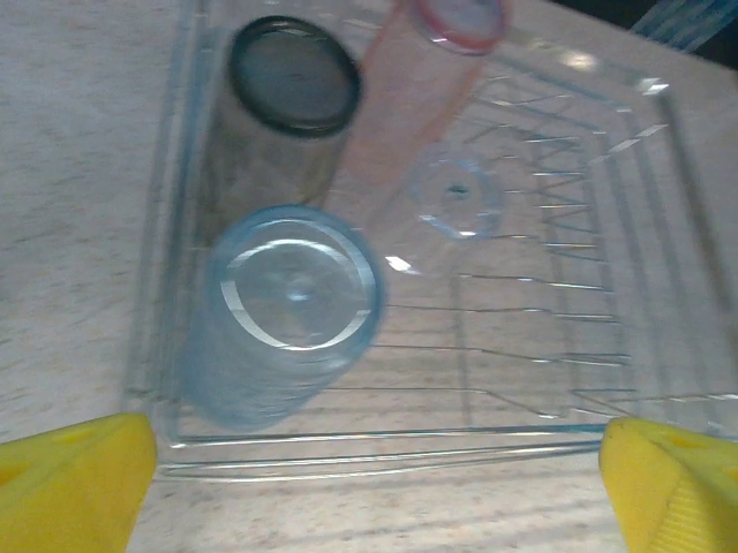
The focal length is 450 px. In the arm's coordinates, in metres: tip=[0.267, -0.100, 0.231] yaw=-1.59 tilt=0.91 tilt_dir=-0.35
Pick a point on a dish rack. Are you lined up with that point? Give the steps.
Dish rack: pixel (582, 317)
Where the gripper would land if lowered vertically: (243, 447)
Offset right in the image: about 0.302 m
Offset up in the image: about 0.118 m
Image right, in the arm's axes = (cos(yaw), sin(yaw)) = (cos(-1.59), sin(-1.59)) = (-0.019, -1.000)
Image up, in the arm's axes = (-sin(yaw), cos(yaw)) = (1.000, -0.019)
Move = offset right * image right + offset up * image up = 0.302 * (-0.019, -1.000) + 0.118 * (1.000, -0.019) = (0.112, -0.304) m
Goal = tip + move = (0.267, -0.100) + (0.112, -0.304) = (0.379, -0.404) m
Distance to move = sqrt(0.112^2 + (-0.304)^2) = 0.324 m
Lined up (within 0.02 m)? 0.324 >= 0.02, so no
